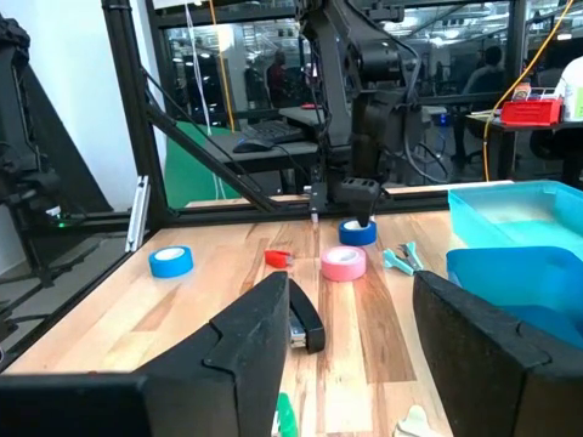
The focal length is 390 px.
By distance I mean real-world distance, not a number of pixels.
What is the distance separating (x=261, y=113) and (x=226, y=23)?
80.2 centimetres

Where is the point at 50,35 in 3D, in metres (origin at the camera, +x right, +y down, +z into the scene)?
(-1.549, -1.179, 2.639)

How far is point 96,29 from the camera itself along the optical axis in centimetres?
282.0

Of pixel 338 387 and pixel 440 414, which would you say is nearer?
pixel 440 414

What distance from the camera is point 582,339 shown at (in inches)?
13.76

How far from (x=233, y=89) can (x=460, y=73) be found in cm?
201.9

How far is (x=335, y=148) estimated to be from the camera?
70.1cm

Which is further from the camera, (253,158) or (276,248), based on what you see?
(253,158)

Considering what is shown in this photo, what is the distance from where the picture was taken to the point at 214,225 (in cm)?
79.3

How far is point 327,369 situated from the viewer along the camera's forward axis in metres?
0.360

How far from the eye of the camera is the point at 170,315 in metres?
0.482

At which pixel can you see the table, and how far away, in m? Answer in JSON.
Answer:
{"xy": [391, 328], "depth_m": 0.408}

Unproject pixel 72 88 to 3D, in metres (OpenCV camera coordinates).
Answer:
(-1.486, -0.889, 2.776)

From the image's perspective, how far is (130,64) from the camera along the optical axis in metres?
0.652

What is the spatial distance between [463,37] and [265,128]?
2802 millimetres

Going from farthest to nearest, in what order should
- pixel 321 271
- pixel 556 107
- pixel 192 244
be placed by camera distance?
pixel 556 107 > pixel 192 244 > pixel 321 271

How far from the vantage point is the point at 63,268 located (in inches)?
99.60

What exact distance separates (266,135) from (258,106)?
241.6cm
